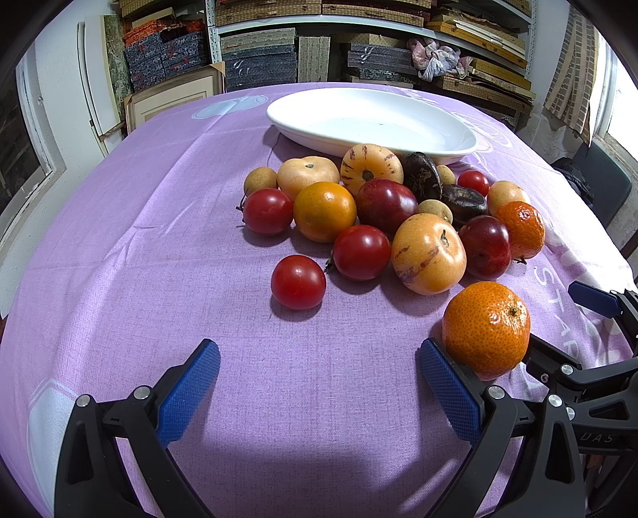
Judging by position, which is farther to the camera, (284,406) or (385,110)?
(385,110)

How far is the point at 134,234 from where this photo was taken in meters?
0.168

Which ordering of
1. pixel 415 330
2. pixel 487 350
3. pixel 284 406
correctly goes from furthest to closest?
pixel 415 330 → pixel 284 406 → pixel 487 350

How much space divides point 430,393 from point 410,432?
2.2 centimetres

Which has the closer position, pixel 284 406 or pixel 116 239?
pixel 284 406

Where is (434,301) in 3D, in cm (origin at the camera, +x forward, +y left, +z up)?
(13.2, -6.7, -1.8)

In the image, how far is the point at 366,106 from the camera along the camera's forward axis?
318 mm

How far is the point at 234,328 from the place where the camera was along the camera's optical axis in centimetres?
12.3

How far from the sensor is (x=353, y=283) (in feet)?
0.459

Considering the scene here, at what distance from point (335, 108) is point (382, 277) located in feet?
0.997

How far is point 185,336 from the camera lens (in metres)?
0.118

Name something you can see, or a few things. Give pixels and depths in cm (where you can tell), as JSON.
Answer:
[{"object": "table", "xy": [319, 372], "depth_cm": 11.0}, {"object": "purple tablecloth", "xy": [159, 239], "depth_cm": 16.3}, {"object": "dark chair", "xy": [597, 183]}, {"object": "empty white plate", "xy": [371, 118], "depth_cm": 29.2}]

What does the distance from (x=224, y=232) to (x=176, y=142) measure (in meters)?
0.259

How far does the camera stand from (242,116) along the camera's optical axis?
1.102 ft

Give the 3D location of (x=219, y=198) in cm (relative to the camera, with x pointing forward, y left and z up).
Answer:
(19.0, 8.6, 6.2)

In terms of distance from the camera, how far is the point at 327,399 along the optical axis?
4.01 inches

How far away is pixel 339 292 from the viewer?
0.447ft

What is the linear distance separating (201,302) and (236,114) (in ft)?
1.211
